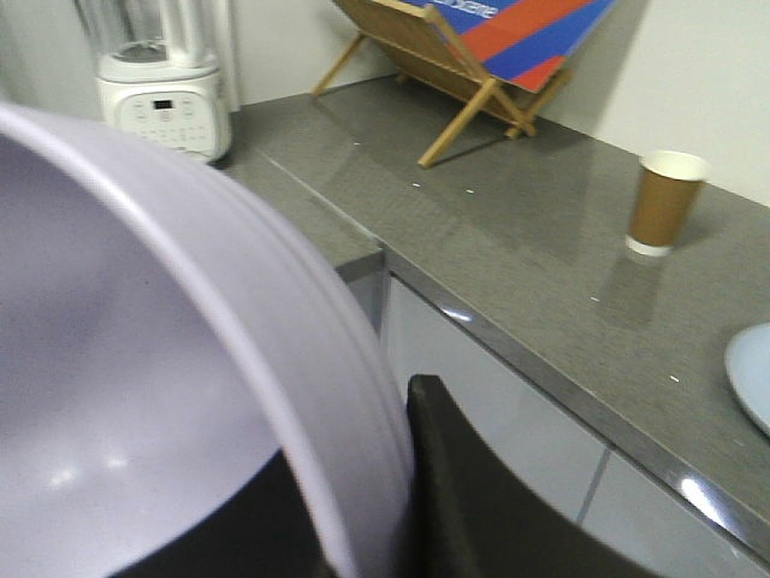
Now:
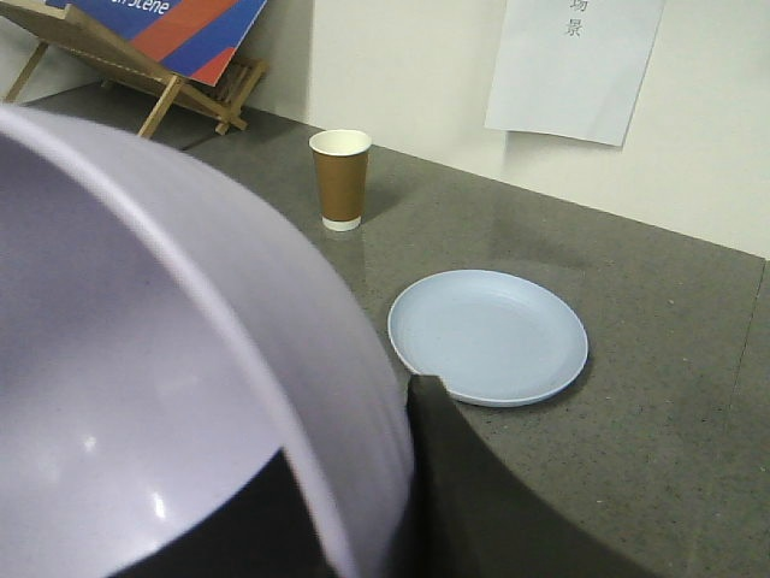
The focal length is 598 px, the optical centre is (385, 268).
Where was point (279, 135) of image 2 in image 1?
[568, 146]
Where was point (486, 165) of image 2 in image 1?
out of view
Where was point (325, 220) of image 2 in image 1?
[631, 242]
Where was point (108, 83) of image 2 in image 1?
[403, 78]
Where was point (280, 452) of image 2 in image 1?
on the gripper
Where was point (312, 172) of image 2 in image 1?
[607, 189]
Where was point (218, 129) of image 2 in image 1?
[509, 134]
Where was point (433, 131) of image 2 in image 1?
[753, 165]
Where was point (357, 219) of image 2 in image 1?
[670, 248]
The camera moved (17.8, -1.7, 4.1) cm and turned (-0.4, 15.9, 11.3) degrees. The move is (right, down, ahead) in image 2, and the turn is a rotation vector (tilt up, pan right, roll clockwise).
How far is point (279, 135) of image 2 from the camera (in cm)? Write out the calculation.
Match in image 1: (568, 146)
Lens distortion: small
Without the rotation = (568, 146) rotated by (0.4, -15.9, -11.3) degrees = (371, 130)
Disparity in x = 371 - 279 = 92 px
Pixels from centre = 371 - 385 = -14 px
Depth = (focal length * move right - pixels from centre * move ahead) / disparity = (598 * 17.8 - (-14) * 4.1) / 92 = (10644.4 - (-57.4)) / 92 = 10701.8 / 92 = 116.3 cm
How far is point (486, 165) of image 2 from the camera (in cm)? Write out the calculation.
Match in image 1: out of view, so can't triangulate
Estimated depth ≈ 104.2 cm
